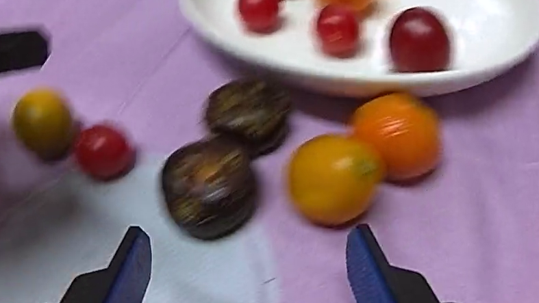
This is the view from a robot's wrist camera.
Query: Cropping away the upper part of the picture bit by bit, which of the orange at pixel [397, 126] or the yellow-orange fruit at pixel [333, 179] is the last to remain?
[A] the orange [B] the yellow-orange fruit
Result: [B]
Query: Would you need to subtract from the orange at pixel [397, 126]'s x-coordinate to reach the centre's x?
[A] yes [B] no
Result: [A]
